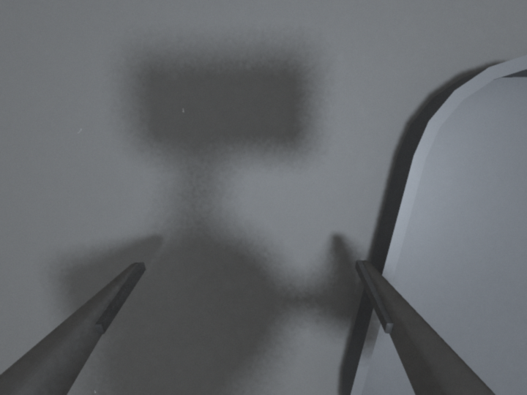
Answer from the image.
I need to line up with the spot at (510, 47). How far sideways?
123 mm right.
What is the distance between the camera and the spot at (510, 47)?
Around 131 mm.
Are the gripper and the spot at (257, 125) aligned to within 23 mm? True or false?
False.
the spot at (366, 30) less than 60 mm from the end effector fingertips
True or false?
False.
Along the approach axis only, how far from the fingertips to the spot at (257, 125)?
Around 51 mm.
